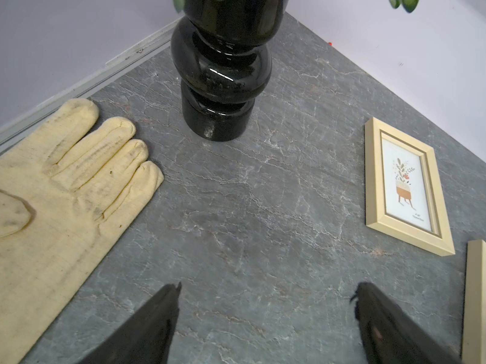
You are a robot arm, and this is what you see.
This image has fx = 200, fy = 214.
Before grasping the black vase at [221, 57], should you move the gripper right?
No
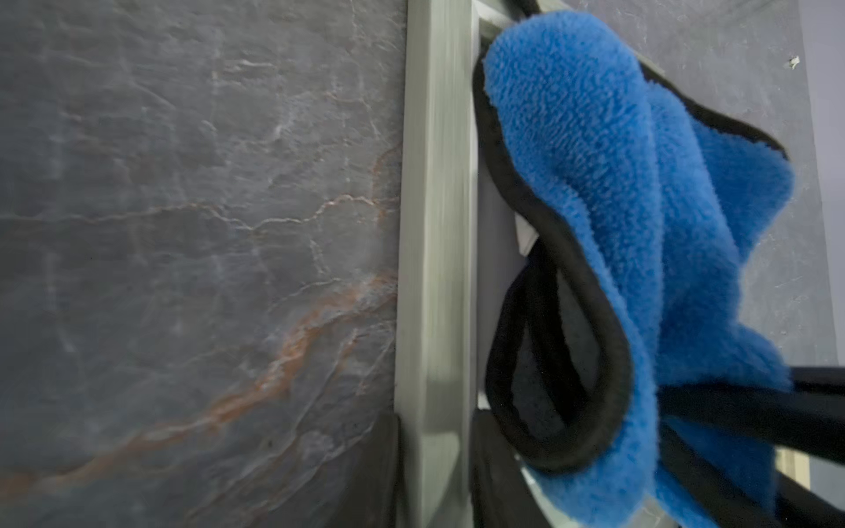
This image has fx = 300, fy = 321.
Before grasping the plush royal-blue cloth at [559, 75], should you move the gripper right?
Yes
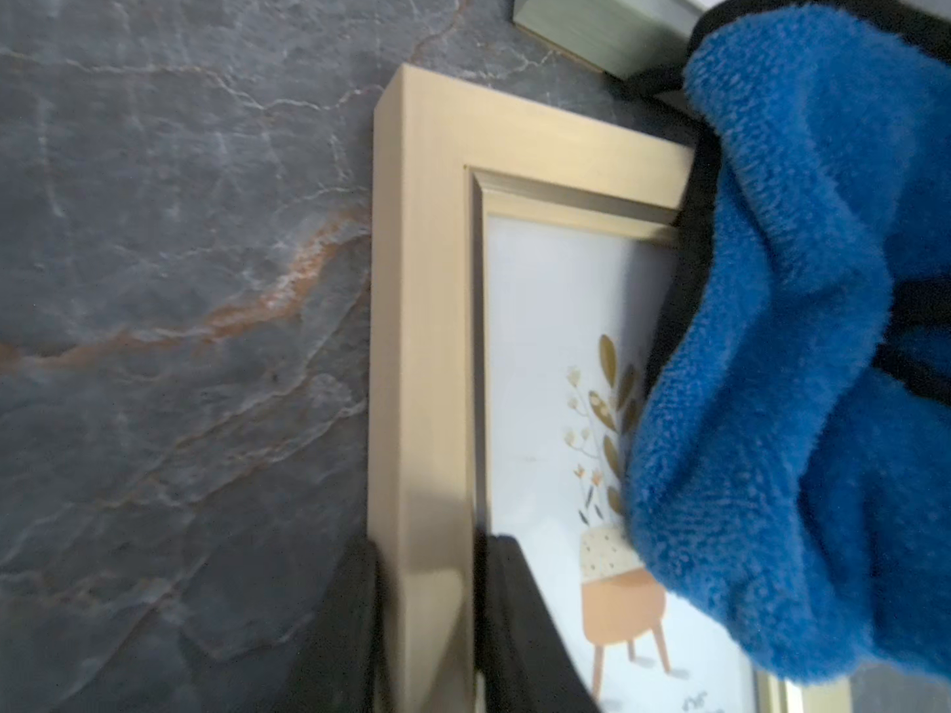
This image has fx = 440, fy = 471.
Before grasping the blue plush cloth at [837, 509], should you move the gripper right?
Yes
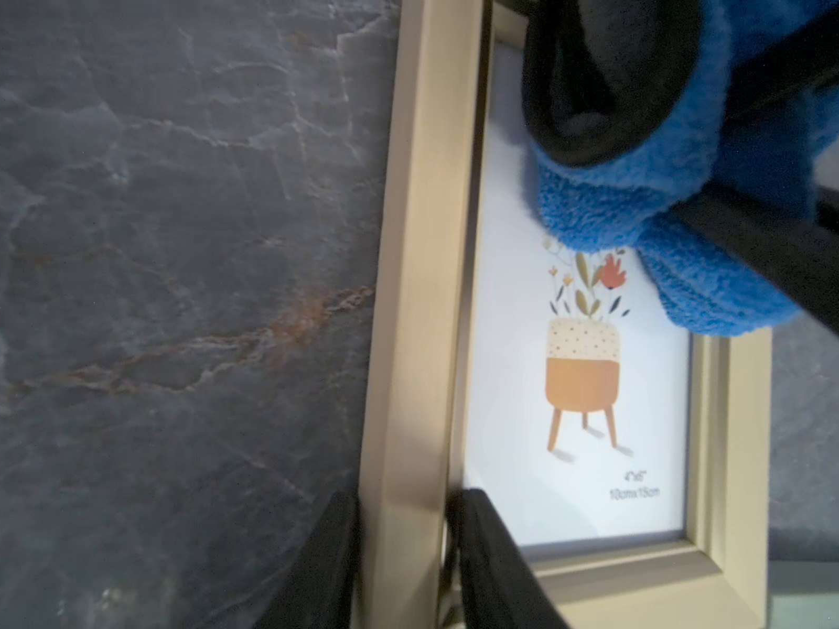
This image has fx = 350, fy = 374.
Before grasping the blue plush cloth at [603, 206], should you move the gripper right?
Yes
